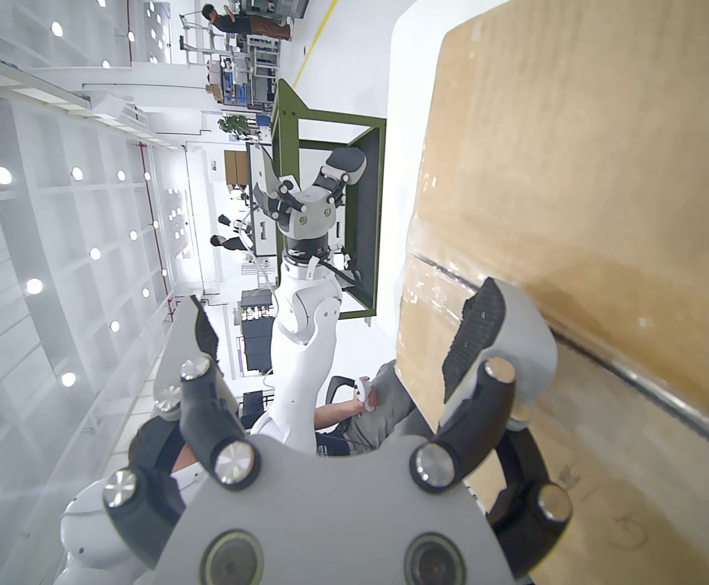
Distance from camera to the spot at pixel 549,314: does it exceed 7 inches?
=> No
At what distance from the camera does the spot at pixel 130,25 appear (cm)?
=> About 452.8 centimetres.
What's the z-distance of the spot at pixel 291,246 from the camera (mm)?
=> It's 339 millimetres away.
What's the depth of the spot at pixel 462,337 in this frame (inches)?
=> About 3.6 inches.
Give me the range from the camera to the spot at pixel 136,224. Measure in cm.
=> 591.0 centimetres from the camera.
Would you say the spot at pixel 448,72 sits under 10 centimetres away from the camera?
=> No
